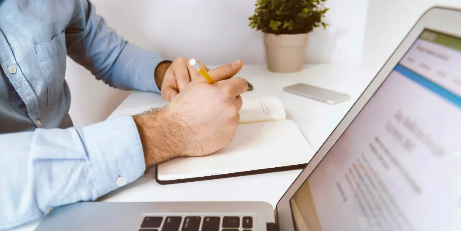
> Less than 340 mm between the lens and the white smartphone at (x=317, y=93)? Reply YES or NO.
NO
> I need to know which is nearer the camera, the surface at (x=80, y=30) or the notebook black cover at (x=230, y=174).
notebook black cover at (x=230, y=174)
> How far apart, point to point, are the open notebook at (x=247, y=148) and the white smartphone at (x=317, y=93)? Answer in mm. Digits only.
273
